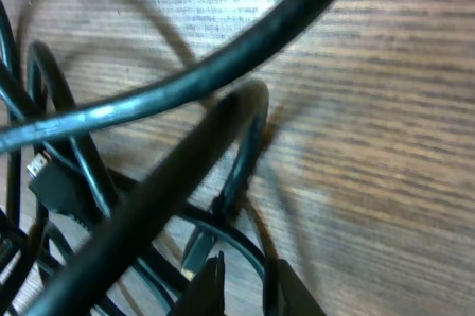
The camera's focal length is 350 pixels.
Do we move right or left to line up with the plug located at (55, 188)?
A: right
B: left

B

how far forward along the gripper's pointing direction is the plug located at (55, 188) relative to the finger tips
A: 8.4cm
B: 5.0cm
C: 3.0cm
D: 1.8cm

B

